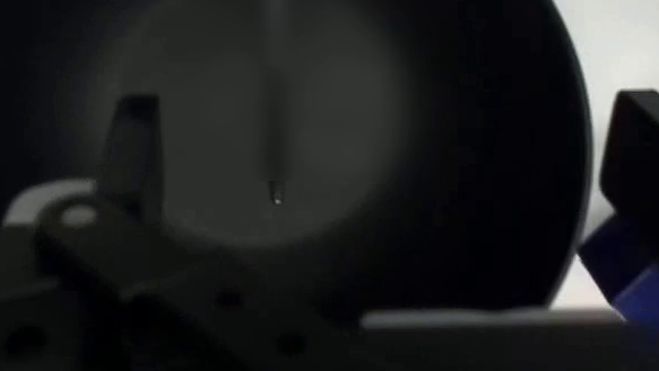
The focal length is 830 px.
I need to know which is nearer the camera, the surface at <629, 276> or the surface at <208, 299>.
Answer:
Going with the surface at <208, 299>.
I need to know which is nearer the camera, the surface at <106, 248> or the surface at <614, 85>.
Answer:
Going with the surface at <106, 248>.
I need to know which is nearer the camera, the surface at <427, 223> or the surface at <48, 246>.
Answer:
Going with the surface at <48, 246>.
What is the Euclidean distance between the surface at <427, 223> and the surface at <106, 248>? Measure in centimetres. Roughly is fine.
Answer:
My estimate is 18 cm.
Guess how far the surface at <256, 347> is from the lens. Measure in centimetres. Roughly is fine.
Answer:
Around 8 cm.
